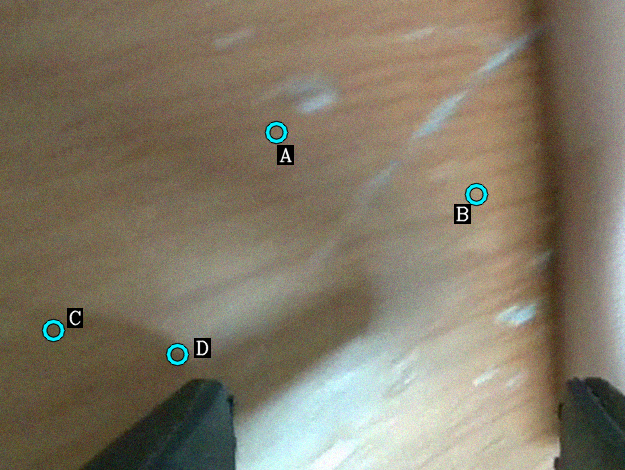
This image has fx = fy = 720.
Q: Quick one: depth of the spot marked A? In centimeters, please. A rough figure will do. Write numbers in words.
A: Eleven centimetres
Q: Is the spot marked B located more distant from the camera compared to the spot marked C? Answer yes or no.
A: Yes
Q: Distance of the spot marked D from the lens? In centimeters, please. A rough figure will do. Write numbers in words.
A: Eleven centimetres
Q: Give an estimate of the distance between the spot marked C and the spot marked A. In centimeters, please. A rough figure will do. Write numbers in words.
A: Four centimetres
